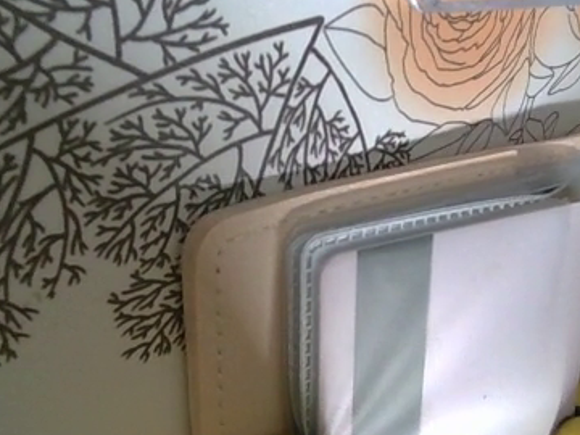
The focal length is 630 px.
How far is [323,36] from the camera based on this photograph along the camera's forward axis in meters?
0.078

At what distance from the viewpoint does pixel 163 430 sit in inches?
3.25

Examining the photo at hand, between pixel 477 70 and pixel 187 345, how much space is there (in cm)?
6.0

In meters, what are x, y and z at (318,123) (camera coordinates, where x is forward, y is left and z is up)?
(0.082, -0.004, 0.012)

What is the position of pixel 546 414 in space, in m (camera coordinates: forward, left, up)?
(0.112, -0.047, -0.036)

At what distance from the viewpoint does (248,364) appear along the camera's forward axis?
8.3 cm

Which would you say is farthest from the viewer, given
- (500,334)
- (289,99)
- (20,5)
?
(500,334)

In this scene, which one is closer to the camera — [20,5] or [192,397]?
[20,5]

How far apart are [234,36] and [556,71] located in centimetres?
6.7

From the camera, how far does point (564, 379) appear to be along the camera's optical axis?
112 millimetres

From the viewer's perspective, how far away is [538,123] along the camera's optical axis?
0.371ft

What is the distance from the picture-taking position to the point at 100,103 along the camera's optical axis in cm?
6.4

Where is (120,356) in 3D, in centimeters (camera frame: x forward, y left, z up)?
(7.5, 2.0, -1.7)

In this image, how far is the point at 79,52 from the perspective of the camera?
61 millimetres

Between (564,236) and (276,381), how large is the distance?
5.3cm

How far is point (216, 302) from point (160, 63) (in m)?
0.029

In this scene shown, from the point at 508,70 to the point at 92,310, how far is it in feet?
0.244

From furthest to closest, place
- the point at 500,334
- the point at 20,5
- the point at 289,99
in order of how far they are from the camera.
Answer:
the point at 500,334 > the point at 289,99 > the point at 20,5

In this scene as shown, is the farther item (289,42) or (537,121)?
(537,121)

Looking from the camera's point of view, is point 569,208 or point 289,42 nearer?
point 289,42

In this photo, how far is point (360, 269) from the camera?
8.3cm

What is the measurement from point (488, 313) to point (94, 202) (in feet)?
0.206

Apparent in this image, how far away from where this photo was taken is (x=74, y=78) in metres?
0.062
